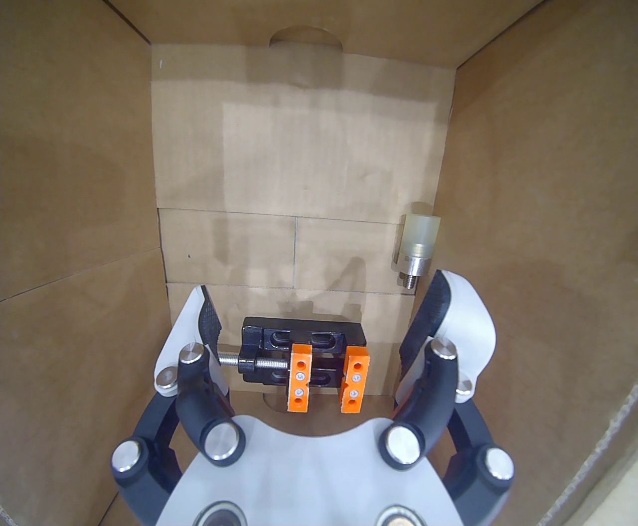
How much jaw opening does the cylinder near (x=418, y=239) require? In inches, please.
Approximately 1.0 inches.
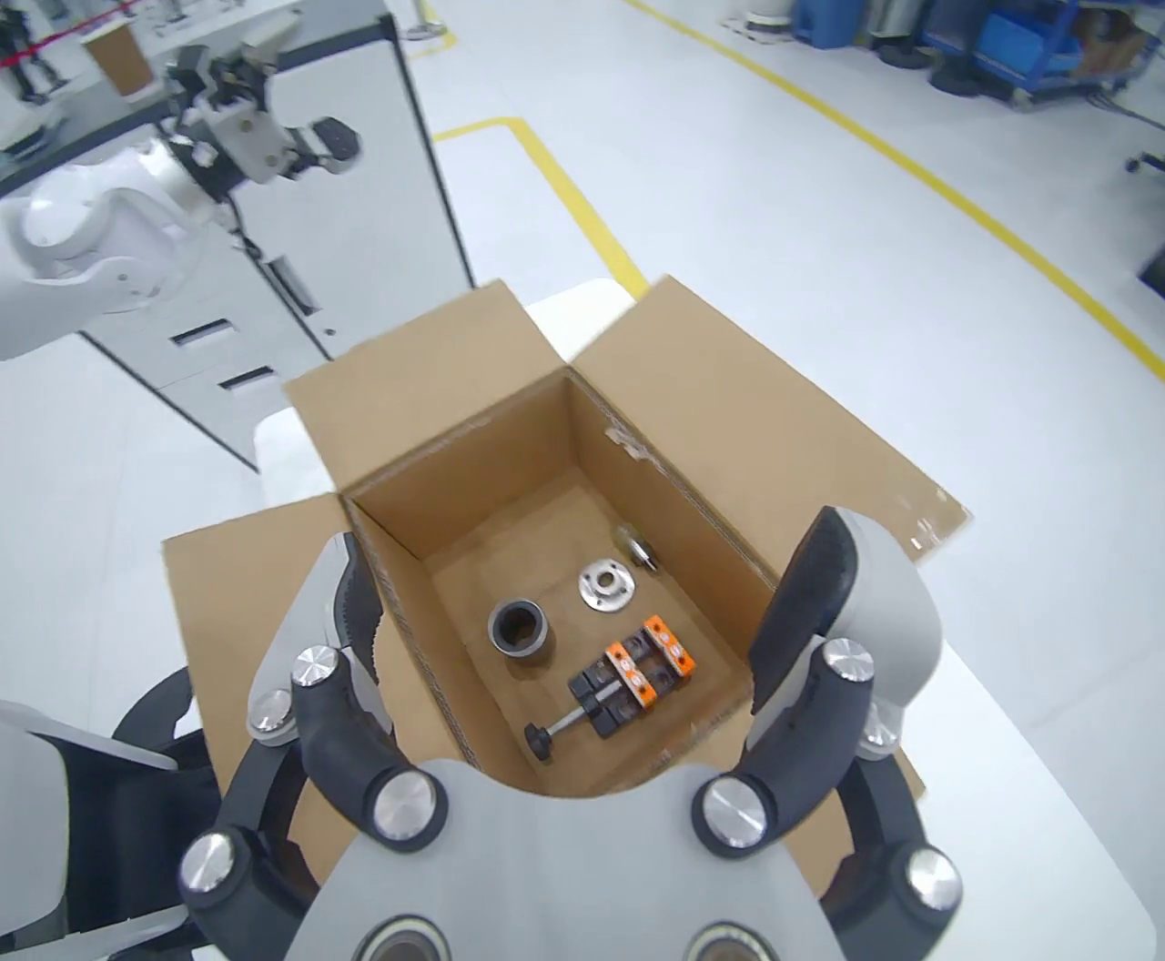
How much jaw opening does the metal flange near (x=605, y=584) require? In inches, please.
Approximately 2.2 inches.
